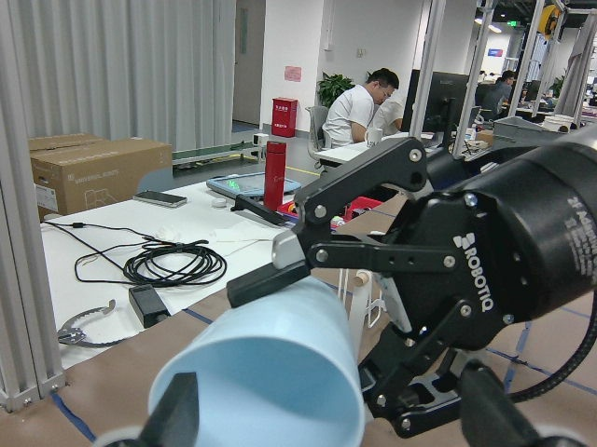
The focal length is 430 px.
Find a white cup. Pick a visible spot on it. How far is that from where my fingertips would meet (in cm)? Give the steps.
Where the fingertips would meet: at (334, 380), depth ≈ 16.0 cm
White cup: at (274, 362), depth ≈ 18.9 cm
Forward = object depth - fingertip depth = 18.9 - 16.0 = 2.9 cm
Right of the fingertips ≈ -2.4 cm
Down from the fingertips ≈ 0.3 cm
Straight-line distance = sqrt(forward^2 + right^2 + down^2) = sqrt(2.9^2 + (-2.4)^2 + 0.3^2) = 3.8 cm
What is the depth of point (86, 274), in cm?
94.3
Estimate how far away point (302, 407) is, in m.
0.19
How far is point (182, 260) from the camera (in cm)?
103.3
